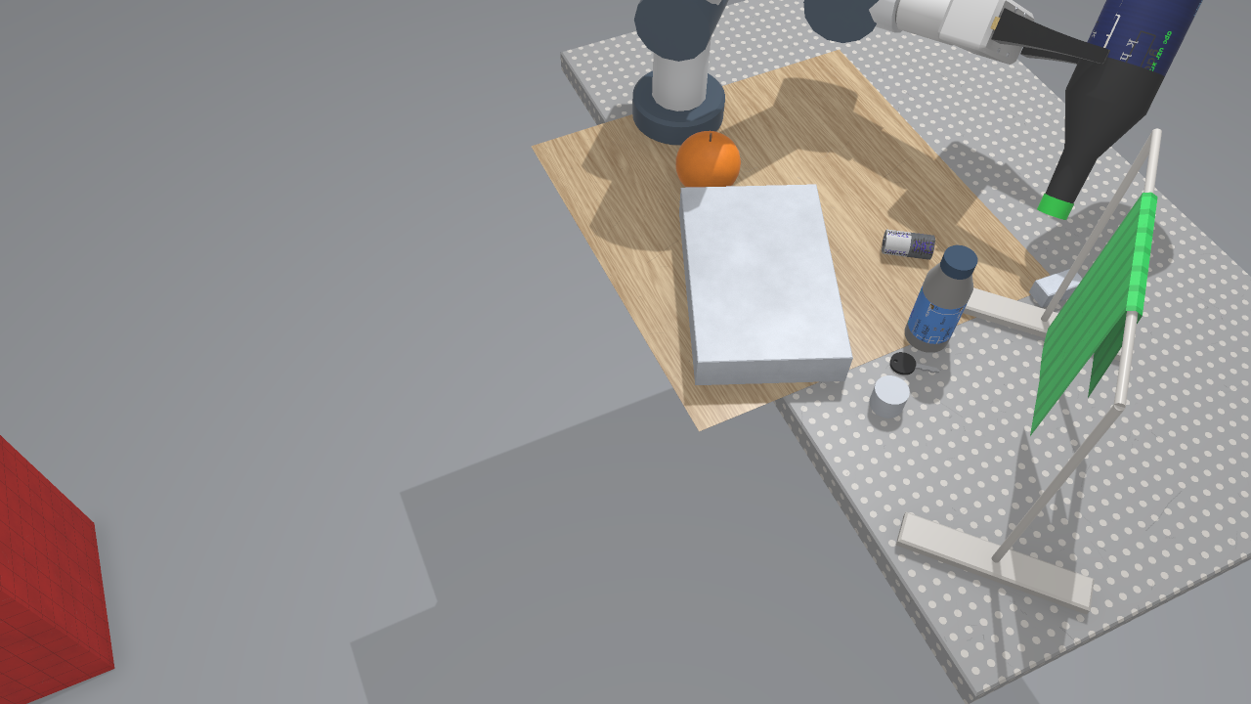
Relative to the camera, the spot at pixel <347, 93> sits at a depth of 101.9 inches.
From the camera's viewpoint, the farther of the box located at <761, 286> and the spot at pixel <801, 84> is the spot at pixel <801, 84>.
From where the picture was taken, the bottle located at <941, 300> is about 34.5 inches away.
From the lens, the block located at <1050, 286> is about 37.8 inches away.
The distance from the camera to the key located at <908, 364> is 36.5 inches.
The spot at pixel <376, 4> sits 110.9 inches from the camera.
